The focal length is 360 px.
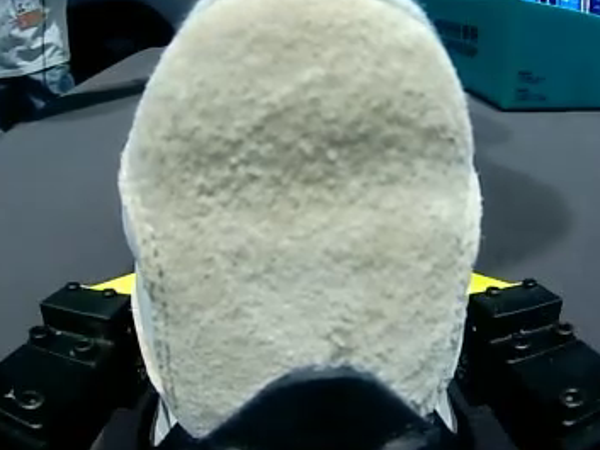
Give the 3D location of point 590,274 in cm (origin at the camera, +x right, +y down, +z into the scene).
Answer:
(15.6, 3.9, 15.0)

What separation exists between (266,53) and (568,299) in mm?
178

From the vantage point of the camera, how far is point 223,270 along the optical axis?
56 millimetres

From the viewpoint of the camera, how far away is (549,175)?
0.24m

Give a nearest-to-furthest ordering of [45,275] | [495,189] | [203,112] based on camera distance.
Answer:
[203,112], [45,275], [495,189]

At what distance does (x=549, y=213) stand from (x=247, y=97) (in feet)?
0.75

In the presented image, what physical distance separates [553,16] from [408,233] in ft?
1.47

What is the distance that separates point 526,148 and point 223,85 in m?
0.33

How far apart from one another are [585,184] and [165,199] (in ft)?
0.99

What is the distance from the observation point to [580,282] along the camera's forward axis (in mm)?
147

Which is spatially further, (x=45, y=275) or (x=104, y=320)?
(x=45, y=275)

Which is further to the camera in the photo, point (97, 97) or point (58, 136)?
point (97, 97)

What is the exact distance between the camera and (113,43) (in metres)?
2.13

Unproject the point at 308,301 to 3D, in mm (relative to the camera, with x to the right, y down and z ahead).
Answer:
(1, 12, 56)

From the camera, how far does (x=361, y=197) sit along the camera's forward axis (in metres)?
0.06

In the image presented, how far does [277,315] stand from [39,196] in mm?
251

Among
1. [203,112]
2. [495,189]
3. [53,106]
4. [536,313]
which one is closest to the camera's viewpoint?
[203,112]

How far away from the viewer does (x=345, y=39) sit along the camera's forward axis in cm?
4.8

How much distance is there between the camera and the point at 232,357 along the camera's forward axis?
2.27 inches

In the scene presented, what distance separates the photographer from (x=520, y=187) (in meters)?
0.23

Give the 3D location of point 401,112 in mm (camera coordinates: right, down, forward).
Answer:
(16, -17, 52)

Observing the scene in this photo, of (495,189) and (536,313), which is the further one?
(495,189)

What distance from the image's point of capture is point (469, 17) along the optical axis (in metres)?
0.39
